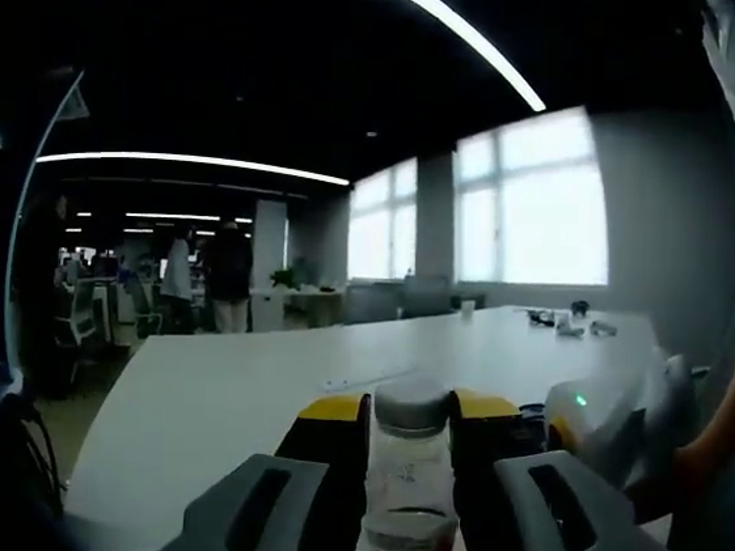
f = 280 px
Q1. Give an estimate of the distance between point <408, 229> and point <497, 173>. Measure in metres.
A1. 1.43 metres.

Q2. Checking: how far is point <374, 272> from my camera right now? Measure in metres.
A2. 4.19 metres.

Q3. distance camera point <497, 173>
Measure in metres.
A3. 2.64 metres.

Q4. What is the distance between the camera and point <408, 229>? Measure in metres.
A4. 3.69 metres.

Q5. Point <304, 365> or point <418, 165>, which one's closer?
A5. Point <304, 365>.

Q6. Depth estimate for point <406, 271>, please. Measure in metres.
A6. 3.67 metres.

